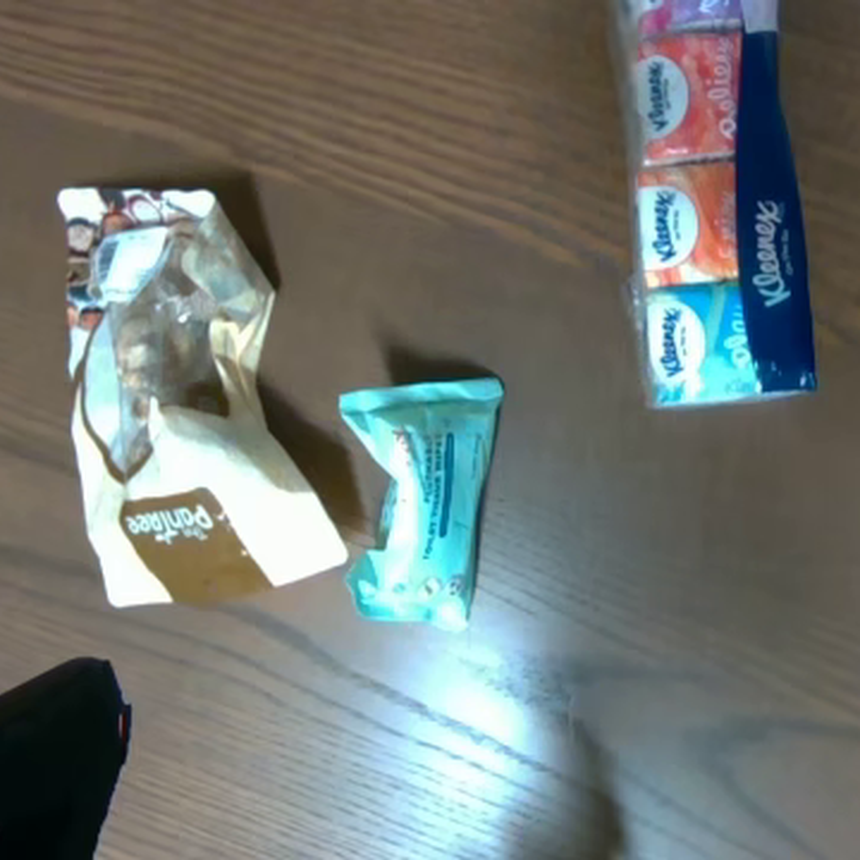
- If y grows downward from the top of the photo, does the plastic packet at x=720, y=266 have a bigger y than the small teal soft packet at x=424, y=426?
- No.
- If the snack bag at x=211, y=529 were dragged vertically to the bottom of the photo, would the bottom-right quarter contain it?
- No.
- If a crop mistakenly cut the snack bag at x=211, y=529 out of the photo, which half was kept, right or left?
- Right.
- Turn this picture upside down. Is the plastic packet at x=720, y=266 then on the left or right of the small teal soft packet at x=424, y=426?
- Left.
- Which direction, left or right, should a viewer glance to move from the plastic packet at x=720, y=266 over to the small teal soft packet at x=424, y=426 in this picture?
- Left.
